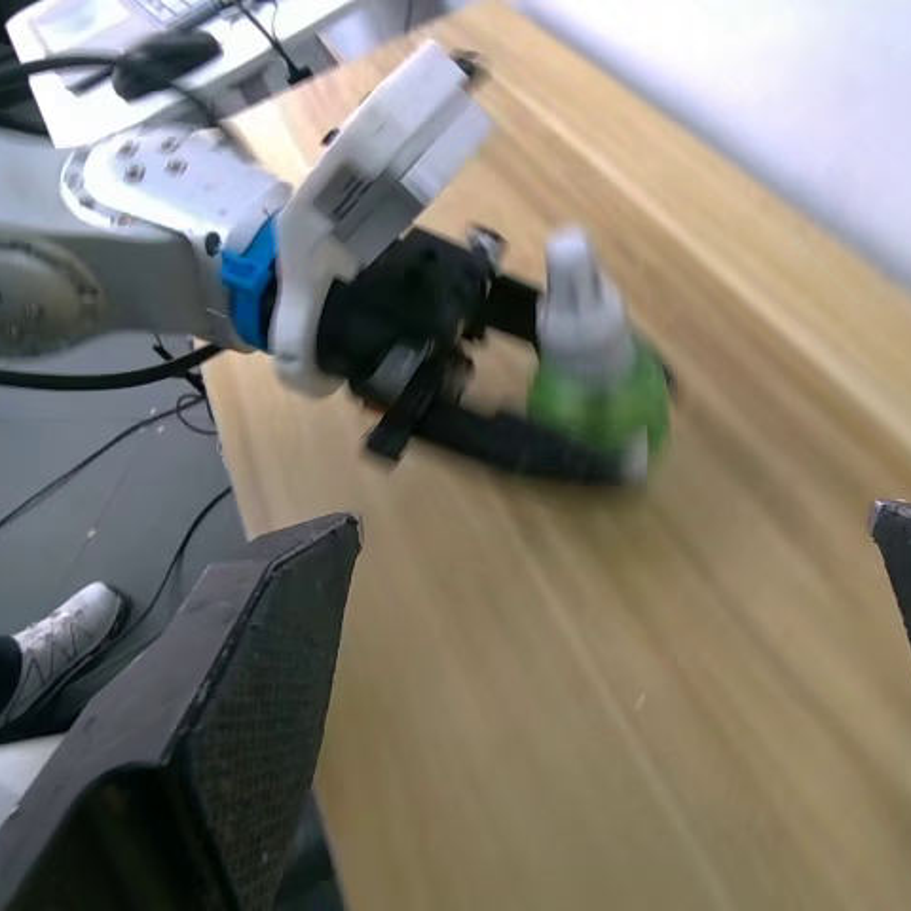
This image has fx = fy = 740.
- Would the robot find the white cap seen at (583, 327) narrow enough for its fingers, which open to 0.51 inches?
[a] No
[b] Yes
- a
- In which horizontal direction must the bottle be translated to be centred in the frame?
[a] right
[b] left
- b
